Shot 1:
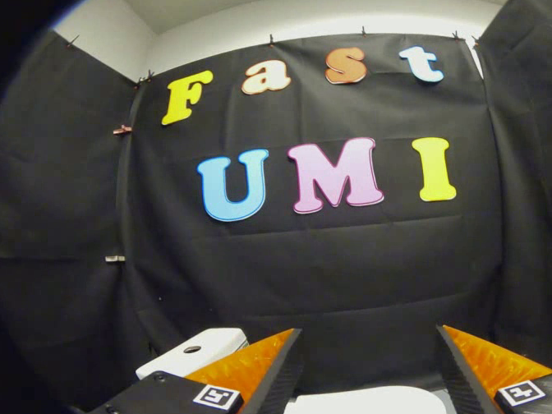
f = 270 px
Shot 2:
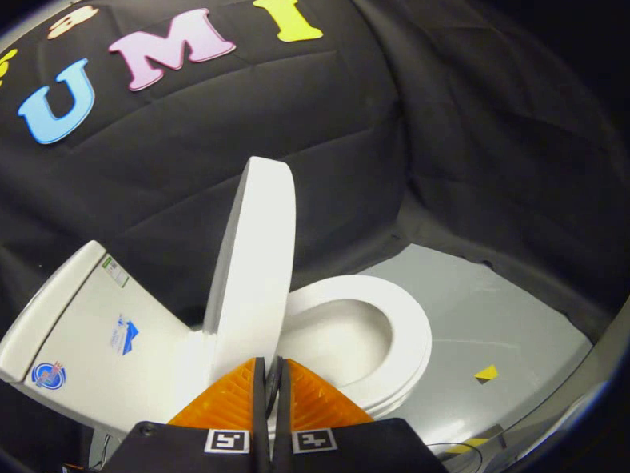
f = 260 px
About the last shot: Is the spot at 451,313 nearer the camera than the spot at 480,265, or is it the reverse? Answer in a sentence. The spot at 451,313 is nearer.
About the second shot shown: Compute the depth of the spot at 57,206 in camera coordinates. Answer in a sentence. The depth is 53.5 cm.
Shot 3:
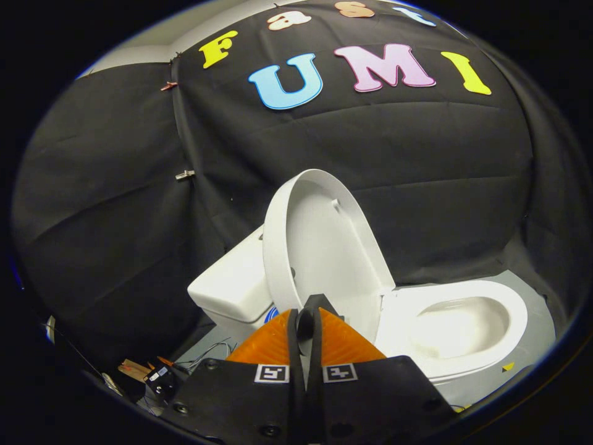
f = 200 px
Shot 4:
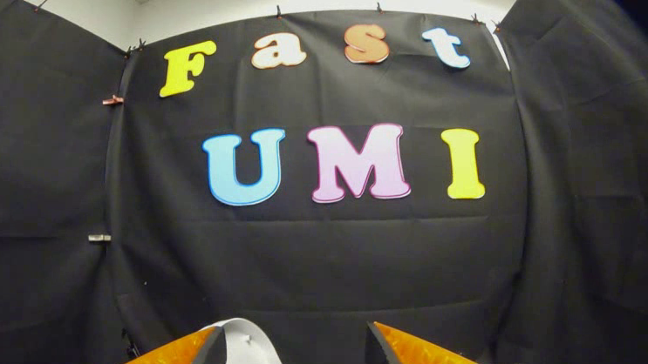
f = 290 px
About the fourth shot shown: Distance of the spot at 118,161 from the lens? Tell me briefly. Somewhere near 104.8 cm.
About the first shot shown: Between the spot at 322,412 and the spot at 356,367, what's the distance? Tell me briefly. approx 49.0 cm
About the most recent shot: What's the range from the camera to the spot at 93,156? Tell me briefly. Depth: 96.1 cm.
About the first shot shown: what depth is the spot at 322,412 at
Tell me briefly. About 51.4 cm.
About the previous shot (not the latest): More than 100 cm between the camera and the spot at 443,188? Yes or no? no
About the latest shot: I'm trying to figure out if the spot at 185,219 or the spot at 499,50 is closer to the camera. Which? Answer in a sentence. That would be the spot at 185,219.
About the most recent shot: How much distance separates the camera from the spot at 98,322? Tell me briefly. Close to 73.1 cm.
